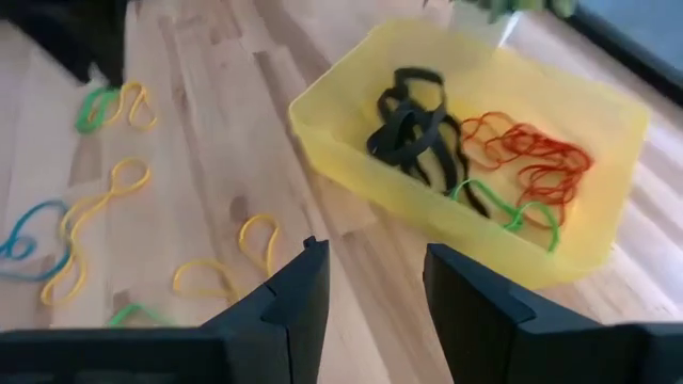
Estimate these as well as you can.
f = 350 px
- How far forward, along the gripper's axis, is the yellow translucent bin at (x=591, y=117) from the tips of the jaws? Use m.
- About 0.248 meters along the axis.
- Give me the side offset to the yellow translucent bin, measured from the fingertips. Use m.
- Looks like 0.228 meters right.
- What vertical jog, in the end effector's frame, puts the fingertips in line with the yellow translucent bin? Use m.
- That's 0.005 meters up, gripper frame.
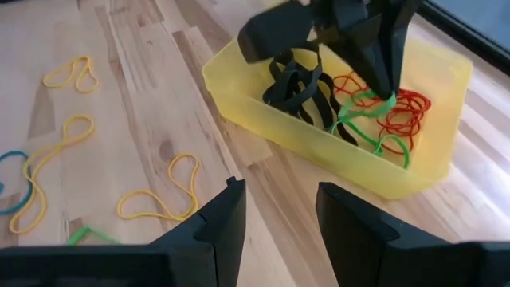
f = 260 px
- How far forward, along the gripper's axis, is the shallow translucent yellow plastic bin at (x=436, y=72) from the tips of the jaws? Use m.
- About 0.248 meters along the axis.
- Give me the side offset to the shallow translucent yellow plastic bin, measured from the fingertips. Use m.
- Looks like 0.216 meters right.
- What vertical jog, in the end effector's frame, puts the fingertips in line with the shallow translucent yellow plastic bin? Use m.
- That's 0.025 meters up, gripper frame.
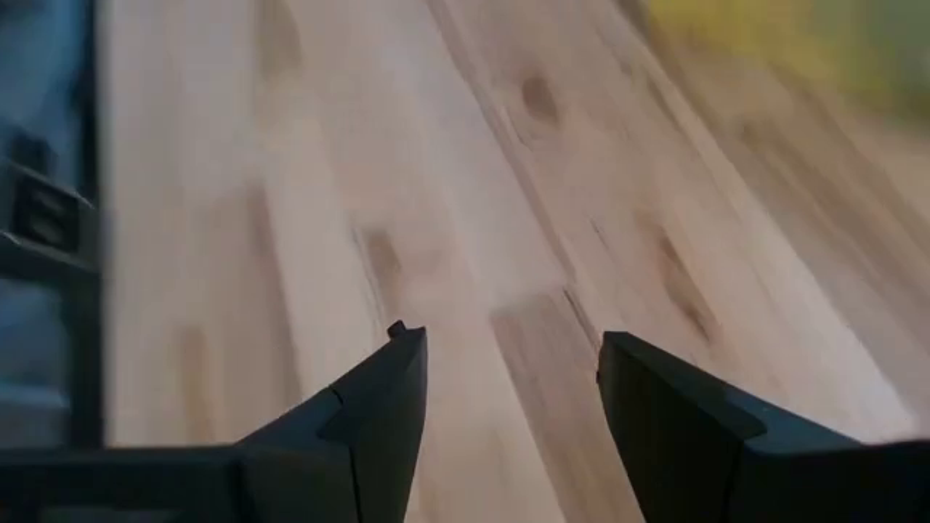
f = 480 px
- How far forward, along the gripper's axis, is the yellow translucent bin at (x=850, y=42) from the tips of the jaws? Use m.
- About 0.166 meters along the axis.
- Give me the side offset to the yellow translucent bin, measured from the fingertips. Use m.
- Looks like 0.180 meters right.
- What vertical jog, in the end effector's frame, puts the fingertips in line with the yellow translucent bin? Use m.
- That's 0.076 meters up, gripper frame.
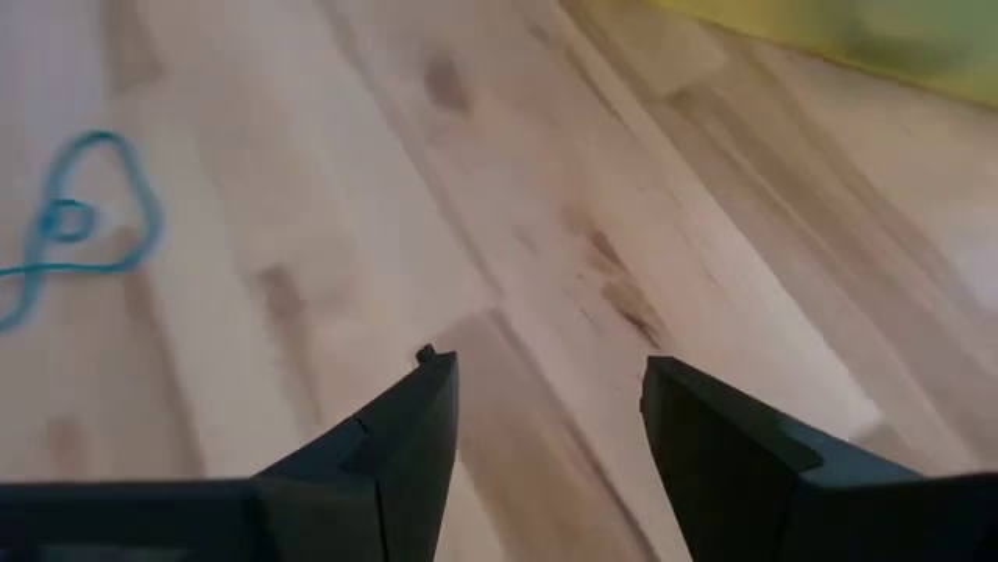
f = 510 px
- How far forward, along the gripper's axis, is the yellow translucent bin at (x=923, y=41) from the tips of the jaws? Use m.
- About 0.106 meters along the axis.
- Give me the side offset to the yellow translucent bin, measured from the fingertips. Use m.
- Looks like 0.139 meters right.
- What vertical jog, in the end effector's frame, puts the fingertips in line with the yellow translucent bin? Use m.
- That's 0.073 meters up, gripper frame.
